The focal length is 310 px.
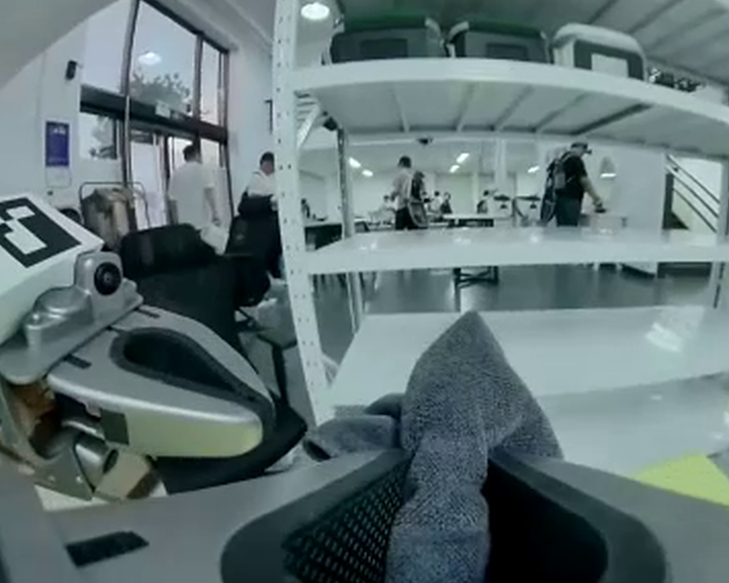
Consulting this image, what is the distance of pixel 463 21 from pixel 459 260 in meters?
0.66

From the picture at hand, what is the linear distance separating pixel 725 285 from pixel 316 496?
207.1cm

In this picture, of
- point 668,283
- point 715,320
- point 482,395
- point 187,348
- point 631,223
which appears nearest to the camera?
point 482,395

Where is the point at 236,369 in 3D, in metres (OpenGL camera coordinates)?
(-0.069, -0.040, -0.164)

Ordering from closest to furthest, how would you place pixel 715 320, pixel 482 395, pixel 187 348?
pixel 482 395
pixel 187 348
pixel 715 320

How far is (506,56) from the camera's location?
65.3 cm

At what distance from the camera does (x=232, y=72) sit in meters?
5.64

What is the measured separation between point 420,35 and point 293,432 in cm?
125.3

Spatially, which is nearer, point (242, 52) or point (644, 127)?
point (644, 127)

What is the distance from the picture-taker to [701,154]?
84.1 centimetres

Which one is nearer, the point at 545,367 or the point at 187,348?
the point at 187,348

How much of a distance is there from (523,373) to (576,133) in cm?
100.9

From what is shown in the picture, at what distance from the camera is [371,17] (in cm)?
66.9

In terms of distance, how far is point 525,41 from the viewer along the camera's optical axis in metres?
0.64

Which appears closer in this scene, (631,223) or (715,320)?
(715,320)

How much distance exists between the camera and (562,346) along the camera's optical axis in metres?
0.91

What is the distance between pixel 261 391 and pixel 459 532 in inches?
4.42

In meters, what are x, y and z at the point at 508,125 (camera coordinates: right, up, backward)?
(0.525, 0.653, -1.023)

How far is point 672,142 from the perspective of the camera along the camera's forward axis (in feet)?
2.68

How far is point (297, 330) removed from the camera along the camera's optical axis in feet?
2.60

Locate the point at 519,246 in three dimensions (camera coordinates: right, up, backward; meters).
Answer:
(0.352, 0.108, -0.650)

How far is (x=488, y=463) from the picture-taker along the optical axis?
8.7 centimetres

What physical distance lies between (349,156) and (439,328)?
0.77 metres
